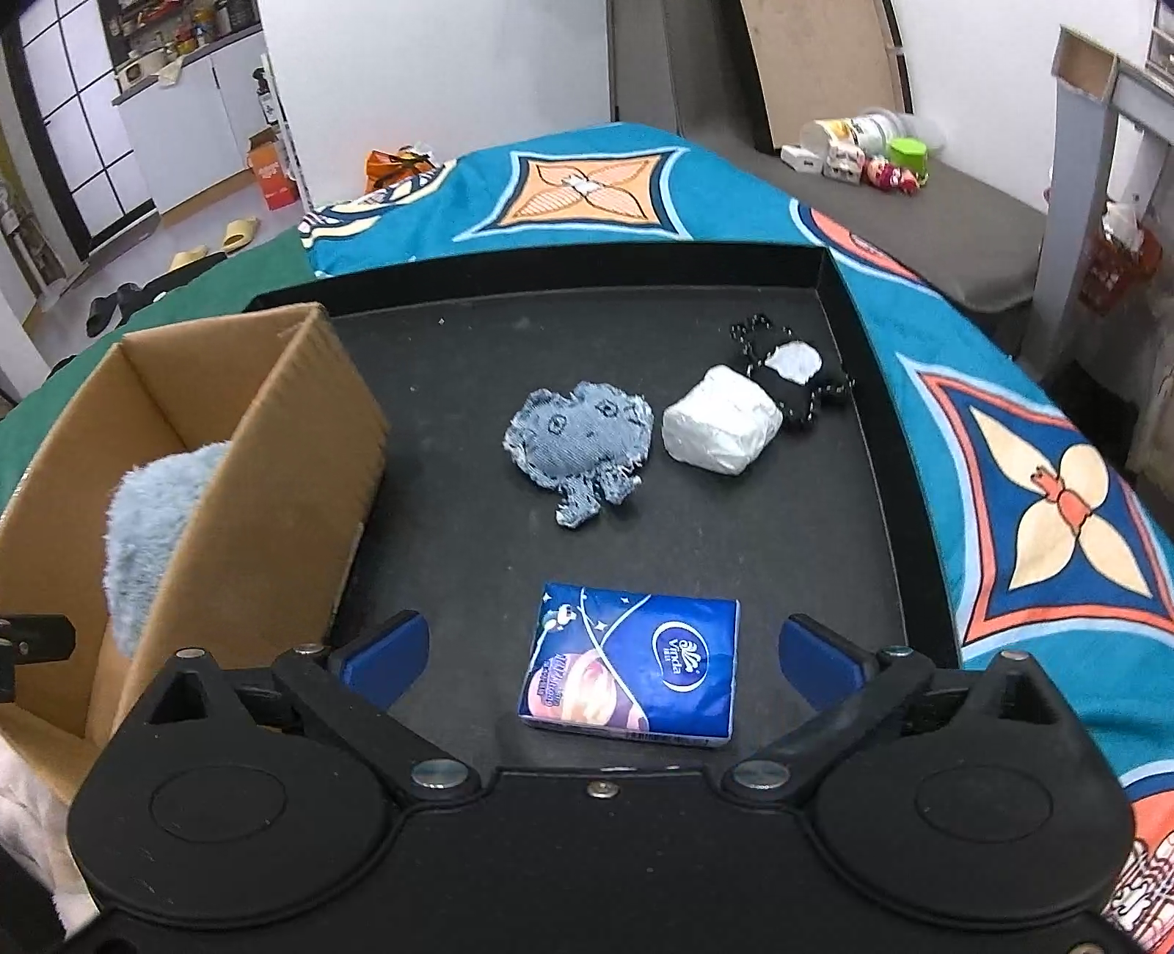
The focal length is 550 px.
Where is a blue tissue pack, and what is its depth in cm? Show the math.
Pixel: (635, 672)
Edge pixels: (530, 655), (735, 675)
Apparent span = √((735 - 530)² + (675 - 655)²) = 206 px
True span ≈ 6.8 cm
Distance from the camera = focal length · true span / apparent span = 550 · 6.8 / 206 = 18.2 cm
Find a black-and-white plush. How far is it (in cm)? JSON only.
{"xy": [789, 371], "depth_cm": 24.8}
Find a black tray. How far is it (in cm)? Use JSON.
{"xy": [734, 529], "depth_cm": 22.2}
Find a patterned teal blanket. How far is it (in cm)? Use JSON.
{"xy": [1027, 456], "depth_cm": 23.0}
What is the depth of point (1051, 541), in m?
0.203
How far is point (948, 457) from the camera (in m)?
0.233
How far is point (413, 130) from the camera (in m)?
1.162
